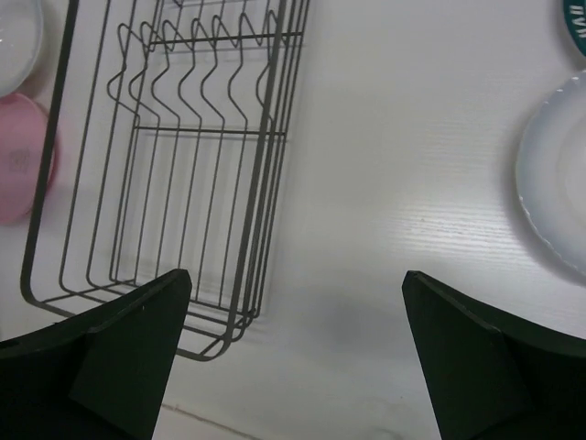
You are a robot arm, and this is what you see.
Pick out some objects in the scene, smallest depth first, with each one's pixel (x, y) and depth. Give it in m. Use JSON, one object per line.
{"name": "white plate", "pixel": [550, 170], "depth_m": 0.302}
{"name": "black wire dish rack", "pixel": [166, 146], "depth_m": 0.451}
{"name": "pink plate", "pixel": [23, 124], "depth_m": 0.548}

